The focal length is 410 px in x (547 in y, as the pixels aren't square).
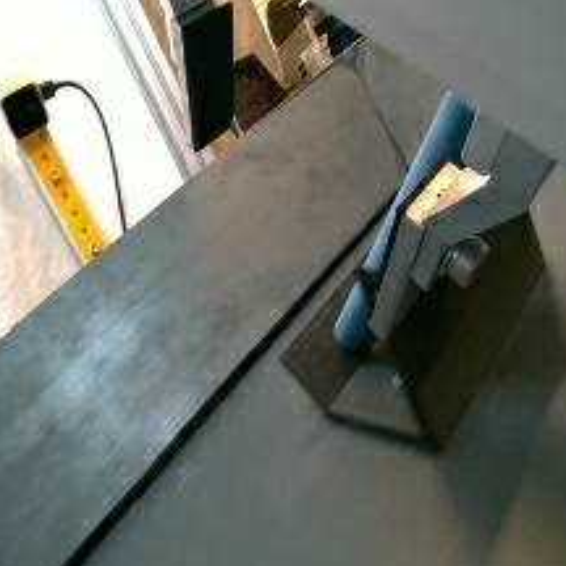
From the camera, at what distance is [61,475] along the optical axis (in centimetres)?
33.1

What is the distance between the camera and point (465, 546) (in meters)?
0.150

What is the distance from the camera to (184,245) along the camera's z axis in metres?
0.458

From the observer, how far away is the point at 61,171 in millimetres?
493

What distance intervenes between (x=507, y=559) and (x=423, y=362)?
0.209ft

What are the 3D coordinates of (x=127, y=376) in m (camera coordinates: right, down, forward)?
(-0.146, 0.066, 0.377)

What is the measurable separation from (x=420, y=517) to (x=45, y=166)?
503mm

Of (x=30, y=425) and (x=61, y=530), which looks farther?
(x=30, y=425)

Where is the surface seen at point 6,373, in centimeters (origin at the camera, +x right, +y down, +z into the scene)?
(-26.7, 6.5, 37.9)

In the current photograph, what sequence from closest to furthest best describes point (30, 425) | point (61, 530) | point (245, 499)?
point (245, 499)
point (61, 530)
point (30, 425)

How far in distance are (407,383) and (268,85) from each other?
49.89 inches

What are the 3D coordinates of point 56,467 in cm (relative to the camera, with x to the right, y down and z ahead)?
(-19.2, 11.8, 33.4)

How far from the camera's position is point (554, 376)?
18.1 cm

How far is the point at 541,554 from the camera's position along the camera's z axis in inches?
5.28

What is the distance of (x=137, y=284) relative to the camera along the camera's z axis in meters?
0.431

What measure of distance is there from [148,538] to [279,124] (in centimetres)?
42.5

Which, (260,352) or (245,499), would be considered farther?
(260,352)

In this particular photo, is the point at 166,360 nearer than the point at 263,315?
Yes

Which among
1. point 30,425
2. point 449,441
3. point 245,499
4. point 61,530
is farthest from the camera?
point 30,425

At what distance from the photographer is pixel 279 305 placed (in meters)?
0.417

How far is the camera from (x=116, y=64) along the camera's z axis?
56.7 cm

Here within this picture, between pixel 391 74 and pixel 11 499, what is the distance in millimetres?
565
